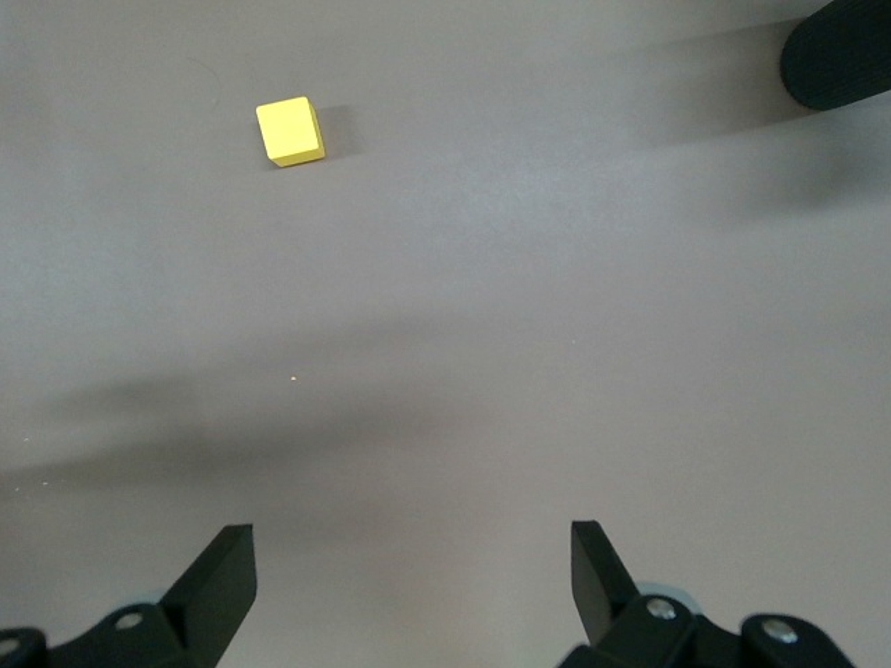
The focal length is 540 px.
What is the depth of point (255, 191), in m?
0.560
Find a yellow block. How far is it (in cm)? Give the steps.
Position in the image: (288, 125)
Edges: (264, 138), (316, 125)
Span in the image = √((316 − 264)² + (138 − 125)²) = 54 px
True span ≈ 5.1 cm
Distance from the camera = focal length × true span / span in the image = 540 × 5.1 / 54 = 51.0 cm
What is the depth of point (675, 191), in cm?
56.0
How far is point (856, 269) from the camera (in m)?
0.570
